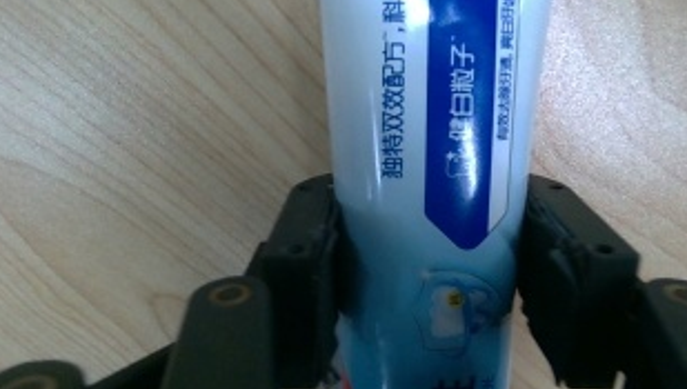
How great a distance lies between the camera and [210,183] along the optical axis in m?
0.117

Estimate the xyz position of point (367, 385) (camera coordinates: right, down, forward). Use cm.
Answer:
(0.4, 3.1, 8.0)

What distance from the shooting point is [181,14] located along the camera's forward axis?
0.107m

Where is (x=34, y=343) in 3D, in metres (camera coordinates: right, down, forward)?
(-0.080, 0.039, 0.133)

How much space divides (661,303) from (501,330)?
0.93 inches

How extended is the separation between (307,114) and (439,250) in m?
0.052

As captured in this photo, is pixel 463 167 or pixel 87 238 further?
pixel 87 238

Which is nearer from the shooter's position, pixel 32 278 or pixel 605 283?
pixel 605 283

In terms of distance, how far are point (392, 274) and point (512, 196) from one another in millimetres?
22

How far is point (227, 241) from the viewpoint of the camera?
12.1 centimetres

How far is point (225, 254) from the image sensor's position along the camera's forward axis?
0.122 m

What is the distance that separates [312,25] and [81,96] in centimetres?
5.5

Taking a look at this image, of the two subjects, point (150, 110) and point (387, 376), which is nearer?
point (387, 376)

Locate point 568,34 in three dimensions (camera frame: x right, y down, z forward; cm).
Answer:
(4.9, -3.5, 10.0)

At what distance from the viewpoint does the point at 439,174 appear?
69mm

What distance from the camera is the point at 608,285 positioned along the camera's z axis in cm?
6.6

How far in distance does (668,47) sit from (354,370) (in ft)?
0.309

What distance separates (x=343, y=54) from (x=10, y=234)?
4.00 inches

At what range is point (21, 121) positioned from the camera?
11.6 centimetres

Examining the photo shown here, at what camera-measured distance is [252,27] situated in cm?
10.6

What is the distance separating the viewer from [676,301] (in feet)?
0.203
